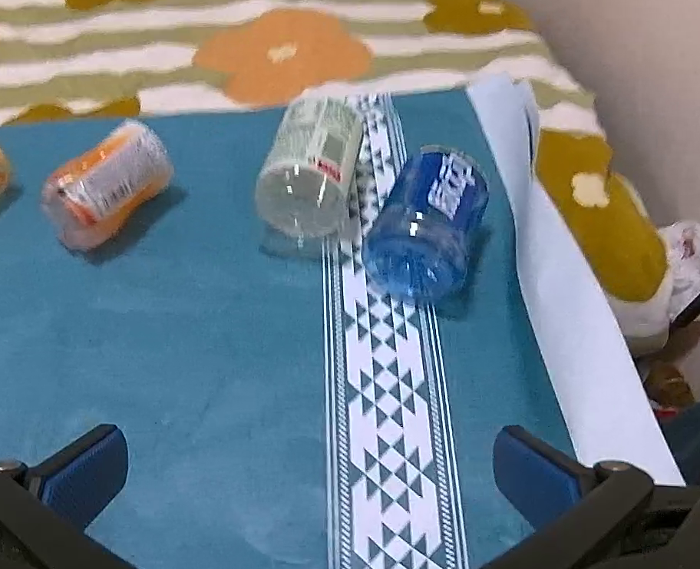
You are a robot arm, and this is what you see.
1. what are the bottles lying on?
teal cloth with a white patterned band
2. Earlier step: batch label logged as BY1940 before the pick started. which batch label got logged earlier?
The batch label logged was BY1940.
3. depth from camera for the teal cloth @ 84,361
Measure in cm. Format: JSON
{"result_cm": 32.7}
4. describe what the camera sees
A gripper's two jaws reach in over a cloth where a few plastic bottles are lying, with a floral striped cover behind.
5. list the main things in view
plastic bottles, teal cloth, floral striped cover, gripper jaws
